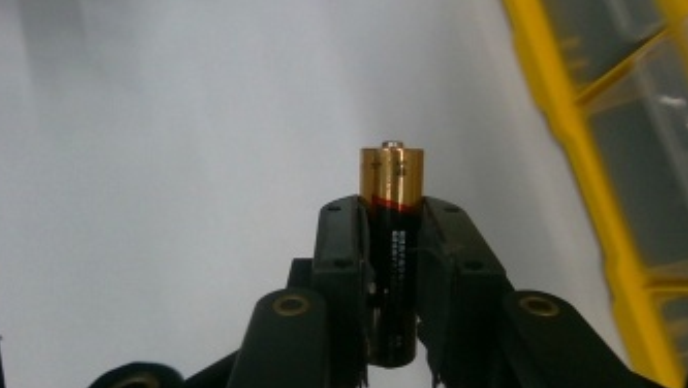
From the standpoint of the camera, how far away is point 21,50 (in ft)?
0.997

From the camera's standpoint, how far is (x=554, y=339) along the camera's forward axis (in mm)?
60

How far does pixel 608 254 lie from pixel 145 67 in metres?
0.325

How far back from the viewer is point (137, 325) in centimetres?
27.1

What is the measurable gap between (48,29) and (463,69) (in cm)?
28.5

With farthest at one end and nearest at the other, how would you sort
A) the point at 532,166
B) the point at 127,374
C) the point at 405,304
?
the point at 532,166, the point at 405,304, the point at 127,374

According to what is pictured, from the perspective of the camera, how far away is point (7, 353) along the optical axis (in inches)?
10.35

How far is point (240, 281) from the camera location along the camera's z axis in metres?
0.279

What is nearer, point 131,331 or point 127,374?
point 127,374

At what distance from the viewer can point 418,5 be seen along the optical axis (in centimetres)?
32.5

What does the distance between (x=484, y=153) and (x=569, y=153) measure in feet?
0.174

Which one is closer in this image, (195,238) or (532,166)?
(195,238)

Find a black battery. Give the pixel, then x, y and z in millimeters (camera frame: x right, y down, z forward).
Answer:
[389, 252], at (9, 12, 90)

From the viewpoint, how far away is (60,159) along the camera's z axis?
0.290 meters

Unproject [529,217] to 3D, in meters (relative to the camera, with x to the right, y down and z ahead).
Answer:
(0.123, 0.016, 0.296)

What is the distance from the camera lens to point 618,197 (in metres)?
0.270

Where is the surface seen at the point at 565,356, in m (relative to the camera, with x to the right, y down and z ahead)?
(0.029, 0.021, 0.057)

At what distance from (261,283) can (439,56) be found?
0.196 metres
